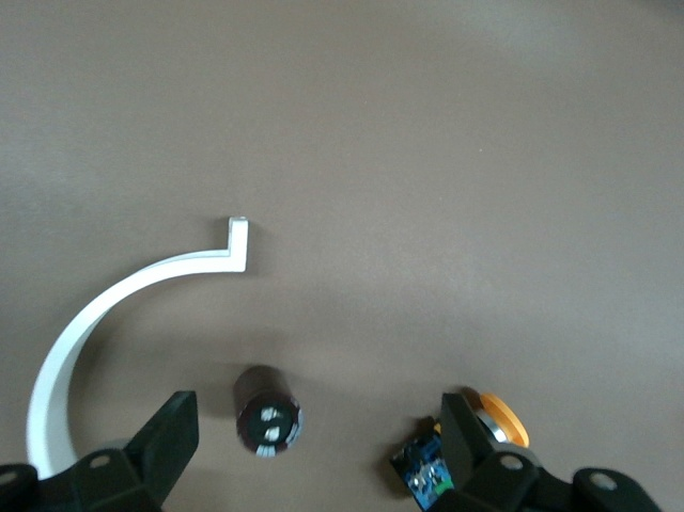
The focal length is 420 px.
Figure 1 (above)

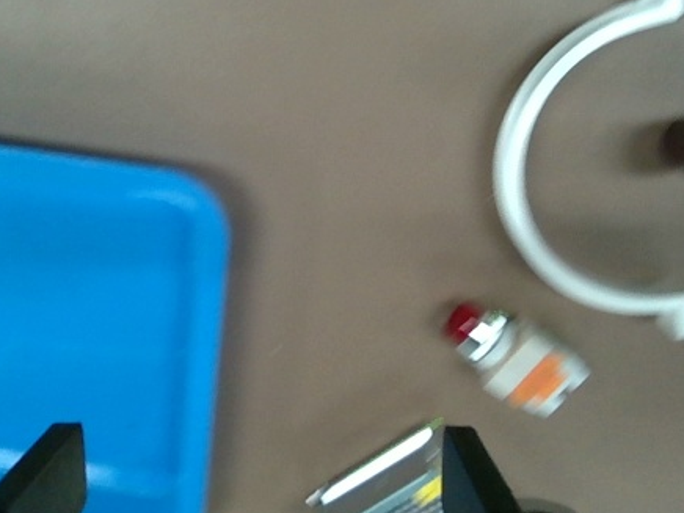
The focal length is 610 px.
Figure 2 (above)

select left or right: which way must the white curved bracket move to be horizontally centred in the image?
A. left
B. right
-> A. left
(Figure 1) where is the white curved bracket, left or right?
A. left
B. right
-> A. left
